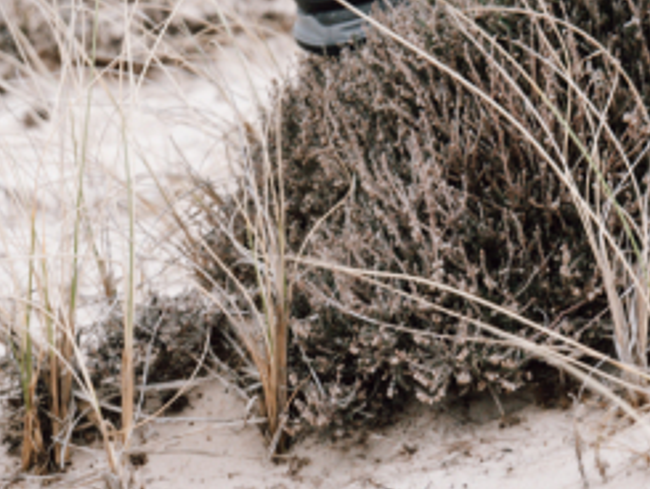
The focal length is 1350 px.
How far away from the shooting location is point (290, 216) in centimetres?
202

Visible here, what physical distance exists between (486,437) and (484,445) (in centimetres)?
2

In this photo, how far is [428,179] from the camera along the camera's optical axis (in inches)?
69.0

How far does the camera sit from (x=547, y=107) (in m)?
1.80

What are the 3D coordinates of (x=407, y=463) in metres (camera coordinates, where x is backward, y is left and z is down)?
(-1.70, -0.09, 0.26)

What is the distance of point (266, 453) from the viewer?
1782 millimetres

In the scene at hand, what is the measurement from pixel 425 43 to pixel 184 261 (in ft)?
1.62

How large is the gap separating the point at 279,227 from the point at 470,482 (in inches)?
15.8

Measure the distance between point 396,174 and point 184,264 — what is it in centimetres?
36

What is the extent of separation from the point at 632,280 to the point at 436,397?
27 cm

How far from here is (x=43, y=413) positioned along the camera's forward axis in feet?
6.06

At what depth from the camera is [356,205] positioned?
6.21 feet

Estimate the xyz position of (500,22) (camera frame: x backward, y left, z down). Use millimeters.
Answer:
(-1928, -241, -311)

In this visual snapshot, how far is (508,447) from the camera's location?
166cm

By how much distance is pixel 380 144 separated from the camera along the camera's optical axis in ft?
6.36

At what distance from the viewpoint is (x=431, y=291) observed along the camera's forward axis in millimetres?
1754

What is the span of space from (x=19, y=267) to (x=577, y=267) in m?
1.03

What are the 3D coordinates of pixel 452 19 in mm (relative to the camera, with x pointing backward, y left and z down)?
(-1923, -176, -315)
